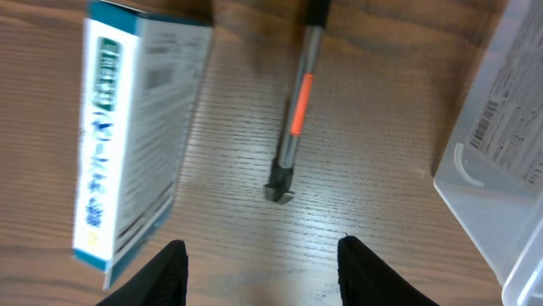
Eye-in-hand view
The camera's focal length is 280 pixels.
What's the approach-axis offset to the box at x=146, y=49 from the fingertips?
0.044 meters
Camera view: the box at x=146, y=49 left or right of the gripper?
Left
